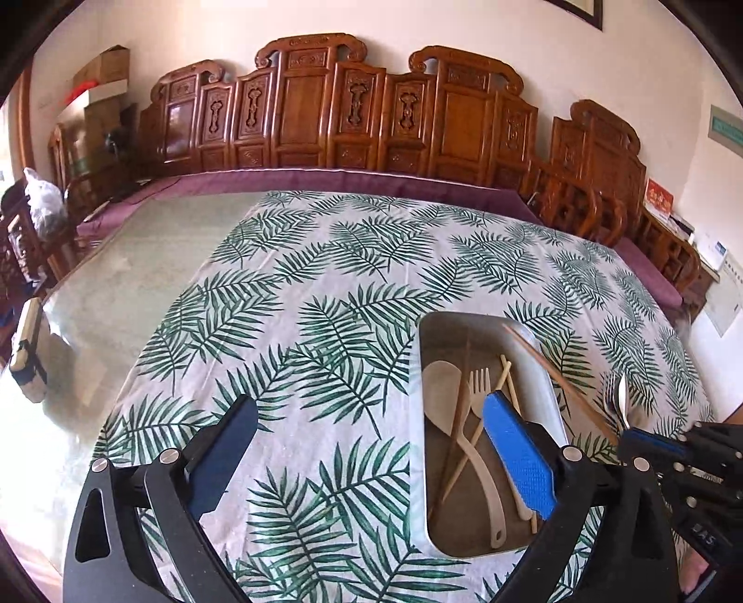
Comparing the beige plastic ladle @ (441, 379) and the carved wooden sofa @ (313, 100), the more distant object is the carved wooden sofa.
